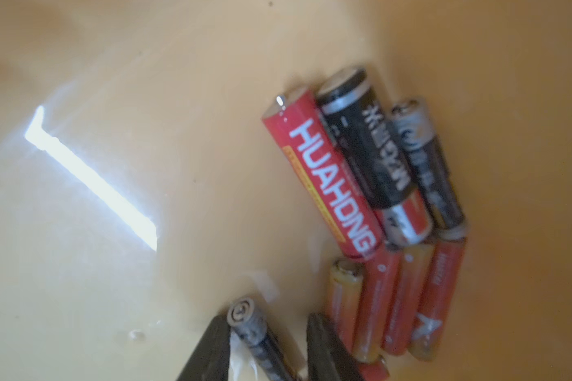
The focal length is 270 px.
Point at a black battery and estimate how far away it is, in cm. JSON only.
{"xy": [412, 120], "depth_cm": 7.0}
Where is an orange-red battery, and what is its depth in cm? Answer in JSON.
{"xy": [417, 254], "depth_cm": 8.2}
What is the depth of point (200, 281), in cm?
8.9
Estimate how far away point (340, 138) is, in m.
0.070
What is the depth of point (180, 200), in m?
0.080
